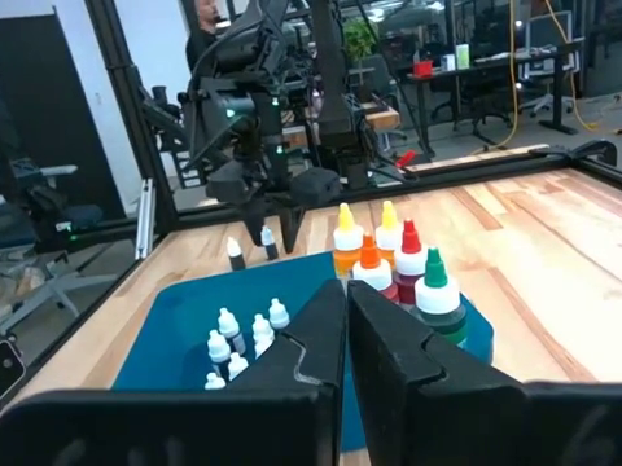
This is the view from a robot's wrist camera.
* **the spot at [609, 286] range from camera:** 39.1 centimetres
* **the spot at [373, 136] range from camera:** 74.3 centimetres
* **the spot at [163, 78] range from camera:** 328.6 centimetres
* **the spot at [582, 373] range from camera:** 30.2 centimetres
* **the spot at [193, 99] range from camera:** 45.4 centimetres
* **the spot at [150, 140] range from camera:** 73.6 centimetres
